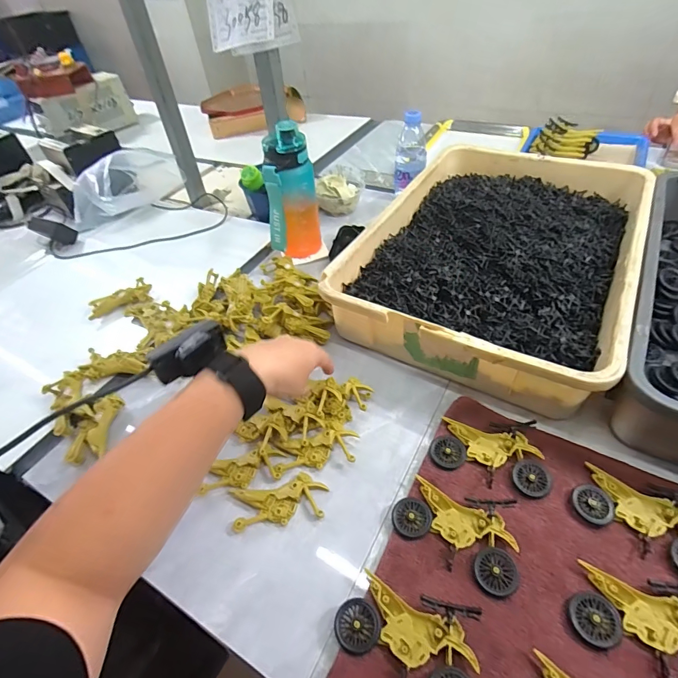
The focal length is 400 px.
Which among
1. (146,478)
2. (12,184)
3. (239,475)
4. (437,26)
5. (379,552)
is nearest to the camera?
(146,478)

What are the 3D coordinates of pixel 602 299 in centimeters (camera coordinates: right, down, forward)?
(35.5, -5.3, 53.3)

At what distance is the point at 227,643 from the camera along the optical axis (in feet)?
1.14

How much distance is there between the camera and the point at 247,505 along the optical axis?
420 mm

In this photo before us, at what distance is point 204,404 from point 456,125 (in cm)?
111.8

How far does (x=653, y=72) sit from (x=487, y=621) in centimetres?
246.8

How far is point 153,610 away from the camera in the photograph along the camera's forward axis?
636 millimetres

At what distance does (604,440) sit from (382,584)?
0.29 meters

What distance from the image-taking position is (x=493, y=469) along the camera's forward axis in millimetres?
417

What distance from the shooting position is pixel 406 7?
7.426 feet

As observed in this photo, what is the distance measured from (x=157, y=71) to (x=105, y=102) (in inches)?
31.62

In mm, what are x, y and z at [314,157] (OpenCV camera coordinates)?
(-65, -480, 1045)

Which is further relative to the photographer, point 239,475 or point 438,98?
point 438,98

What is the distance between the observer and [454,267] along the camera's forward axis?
1.902 ft

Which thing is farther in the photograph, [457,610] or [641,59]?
[641,59]

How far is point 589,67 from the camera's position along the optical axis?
194.4 centimetres

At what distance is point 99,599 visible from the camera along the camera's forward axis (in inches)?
11.03

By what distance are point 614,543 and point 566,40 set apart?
242.5 cm

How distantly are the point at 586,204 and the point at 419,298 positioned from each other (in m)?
0.40

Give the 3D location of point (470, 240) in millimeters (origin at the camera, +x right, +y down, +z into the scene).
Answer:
(204, -153, 614)

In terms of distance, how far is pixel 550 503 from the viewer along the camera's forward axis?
39.2cm

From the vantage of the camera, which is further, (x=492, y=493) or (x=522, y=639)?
(x=492, y=493)

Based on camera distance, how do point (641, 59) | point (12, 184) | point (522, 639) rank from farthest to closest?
point (641, 59), point (12, 184), point (522, 639)
